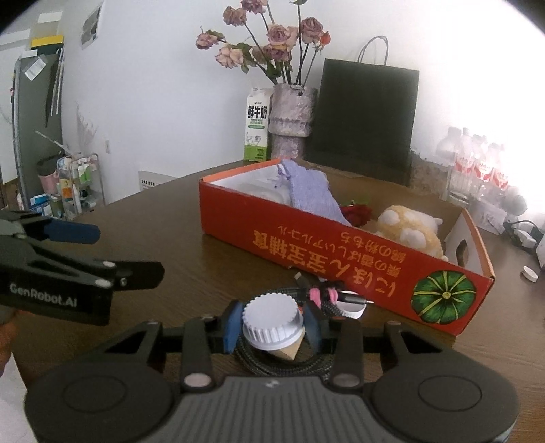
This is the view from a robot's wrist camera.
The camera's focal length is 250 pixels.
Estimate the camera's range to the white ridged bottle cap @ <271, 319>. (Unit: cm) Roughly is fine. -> 13 centimeters.
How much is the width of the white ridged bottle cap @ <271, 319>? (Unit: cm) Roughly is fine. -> 3 centimeters.
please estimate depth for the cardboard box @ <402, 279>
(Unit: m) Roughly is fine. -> 0.20 meters.
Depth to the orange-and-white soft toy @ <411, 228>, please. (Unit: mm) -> 278 millimeters.
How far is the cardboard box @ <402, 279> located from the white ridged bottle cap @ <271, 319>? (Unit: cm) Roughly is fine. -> 13 centimeters.
